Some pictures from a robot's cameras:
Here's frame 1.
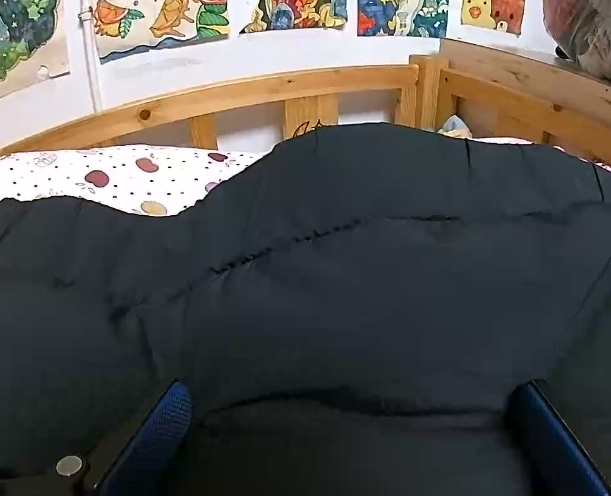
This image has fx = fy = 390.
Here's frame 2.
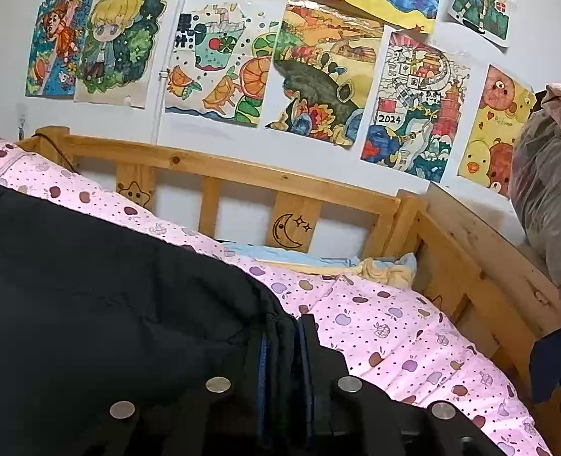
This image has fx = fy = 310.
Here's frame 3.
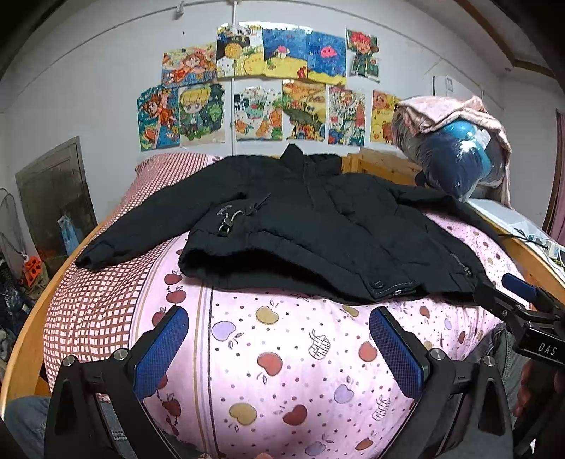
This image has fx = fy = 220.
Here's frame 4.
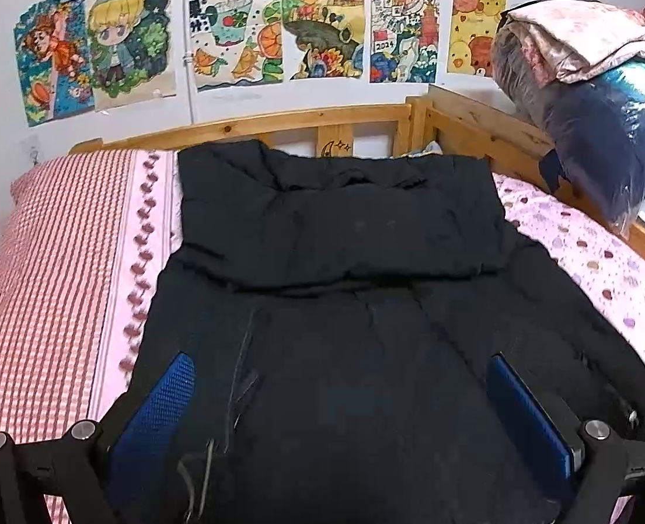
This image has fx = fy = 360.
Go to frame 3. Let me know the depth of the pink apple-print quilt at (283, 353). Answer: 0.146 m.
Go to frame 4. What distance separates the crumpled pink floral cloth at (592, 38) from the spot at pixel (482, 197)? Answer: 0.387 m.
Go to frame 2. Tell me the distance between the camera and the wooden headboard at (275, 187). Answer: 0.770 m.
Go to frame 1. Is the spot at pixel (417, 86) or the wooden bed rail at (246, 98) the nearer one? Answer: The wooden bed rail at (246, 98).
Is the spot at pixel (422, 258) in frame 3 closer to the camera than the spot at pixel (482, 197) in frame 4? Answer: Yes.
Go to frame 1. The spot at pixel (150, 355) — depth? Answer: 0.126 m.
